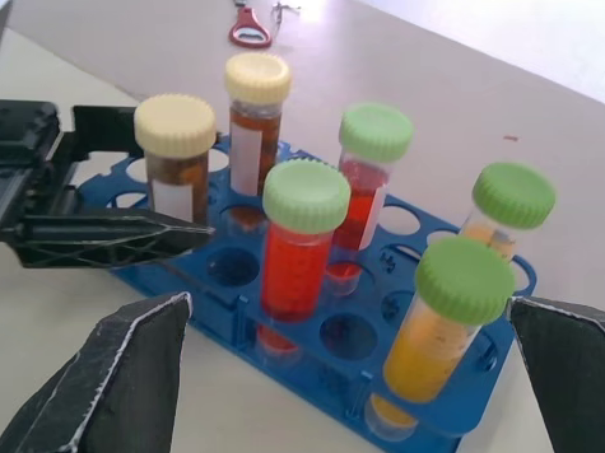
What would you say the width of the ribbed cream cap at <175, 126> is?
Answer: 1.3in
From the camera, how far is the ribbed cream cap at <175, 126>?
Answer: 8.3in
